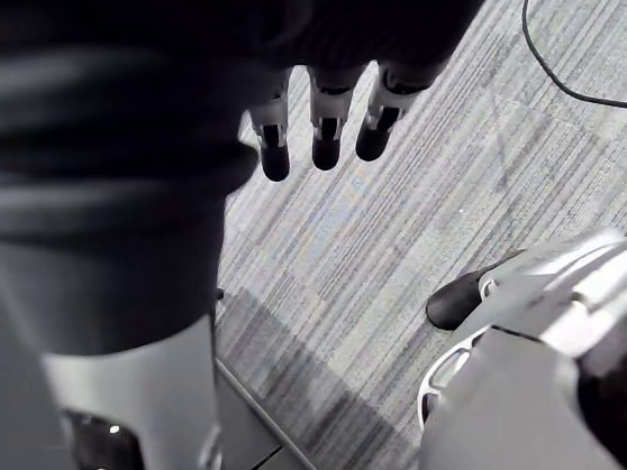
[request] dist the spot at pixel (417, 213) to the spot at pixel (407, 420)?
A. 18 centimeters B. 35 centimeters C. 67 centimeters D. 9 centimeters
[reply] B
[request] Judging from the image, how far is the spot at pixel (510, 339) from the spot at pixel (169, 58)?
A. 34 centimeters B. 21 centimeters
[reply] B
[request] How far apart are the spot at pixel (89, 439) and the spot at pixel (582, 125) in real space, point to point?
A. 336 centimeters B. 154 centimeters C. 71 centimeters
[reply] C
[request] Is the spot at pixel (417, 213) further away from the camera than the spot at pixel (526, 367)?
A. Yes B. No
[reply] A
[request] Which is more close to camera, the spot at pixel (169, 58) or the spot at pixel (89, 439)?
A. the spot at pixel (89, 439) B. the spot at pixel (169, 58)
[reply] B
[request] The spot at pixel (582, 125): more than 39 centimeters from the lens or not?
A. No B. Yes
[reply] B
